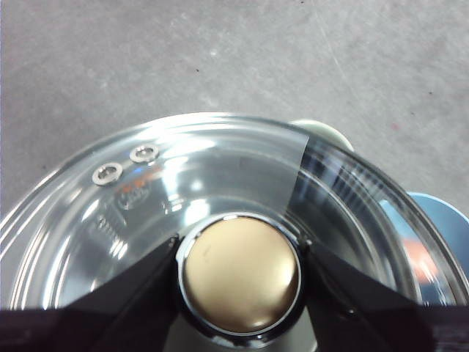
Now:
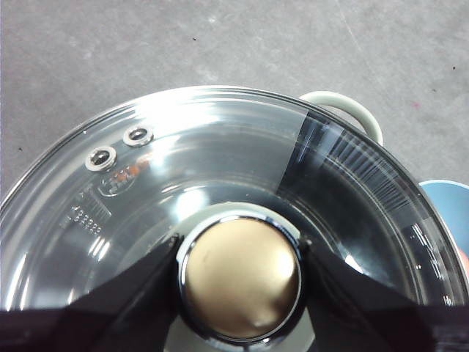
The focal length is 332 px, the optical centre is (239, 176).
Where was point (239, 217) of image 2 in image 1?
moved
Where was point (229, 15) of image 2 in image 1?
[229, 49]
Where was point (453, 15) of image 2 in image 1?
[431, 45]
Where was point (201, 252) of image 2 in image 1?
moved
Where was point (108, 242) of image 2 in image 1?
[125, 243]
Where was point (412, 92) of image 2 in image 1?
[392, 115]
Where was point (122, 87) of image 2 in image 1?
[134, 113]
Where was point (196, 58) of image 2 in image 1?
[199, 87]
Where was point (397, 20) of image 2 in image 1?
[379, 51]
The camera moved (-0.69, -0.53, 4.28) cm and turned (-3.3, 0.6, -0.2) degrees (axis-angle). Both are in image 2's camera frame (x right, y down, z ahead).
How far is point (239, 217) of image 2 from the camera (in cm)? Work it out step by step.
Same point in image 1: it moved, so can't triangulate
Depth by eye ≈ 11.1 cm
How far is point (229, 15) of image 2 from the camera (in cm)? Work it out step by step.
Same point in image 1: (229, 49)
Lens distortion: small
With the camera's turn undone = (229, 49) rotated by (3.3, -0.6, 0.2) degrees = (226, 26)
Parallax in y = 26 − 15 = 11 px
Pixels from centre = 26 − 176 = -150 px
Depth = (focal length × move down − pixels from centre × move ahead) ÷ parallax = (332 × (-0.53) − (-150) × 4.28) ÷ 11 = (-175.96 − (-642)) ÷ 11 = 466.04 ÷ 11 = 42.4 cm
